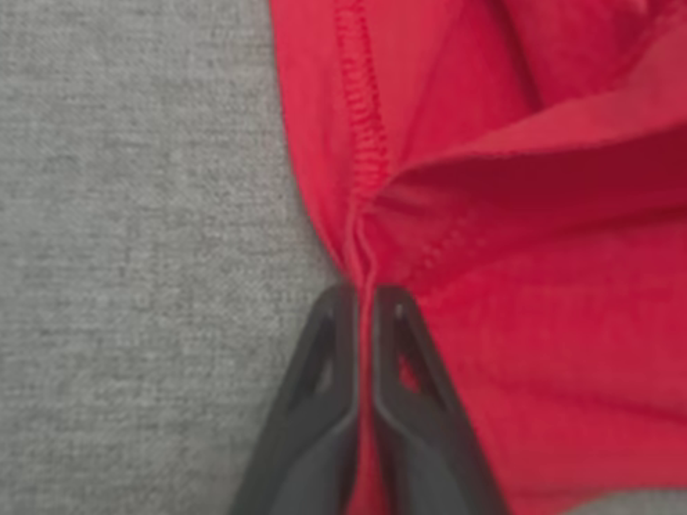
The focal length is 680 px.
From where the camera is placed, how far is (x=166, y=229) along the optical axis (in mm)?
107

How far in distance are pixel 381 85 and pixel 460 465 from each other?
7.3 centimetres

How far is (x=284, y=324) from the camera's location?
103 mm

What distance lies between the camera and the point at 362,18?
0.417ft

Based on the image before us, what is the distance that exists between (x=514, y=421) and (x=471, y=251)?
0.028 meters

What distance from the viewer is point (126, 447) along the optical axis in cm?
9.4

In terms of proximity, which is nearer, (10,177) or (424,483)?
(424,483)

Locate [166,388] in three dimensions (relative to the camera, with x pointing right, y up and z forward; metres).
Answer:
(-0.025, -0.019, 0.098)

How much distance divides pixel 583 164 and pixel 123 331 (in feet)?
0.252

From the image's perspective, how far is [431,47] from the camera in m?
0.128

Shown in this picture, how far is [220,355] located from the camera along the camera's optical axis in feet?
0.329

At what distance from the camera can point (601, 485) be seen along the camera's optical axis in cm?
10.0

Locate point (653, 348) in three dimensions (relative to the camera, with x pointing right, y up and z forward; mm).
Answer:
(51, -15, 108)

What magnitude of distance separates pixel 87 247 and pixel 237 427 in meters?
0.036

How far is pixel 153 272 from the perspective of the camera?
104 millimetres

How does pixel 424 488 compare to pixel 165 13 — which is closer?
pixel 424 488

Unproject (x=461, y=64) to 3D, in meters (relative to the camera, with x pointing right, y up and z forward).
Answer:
(0.023, 0.038, 0.131)

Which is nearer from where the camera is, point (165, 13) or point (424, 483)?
point (424, 483)

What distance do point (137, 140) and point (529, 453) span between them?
80 mm

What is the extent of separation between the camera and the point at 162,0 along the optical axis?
126mm
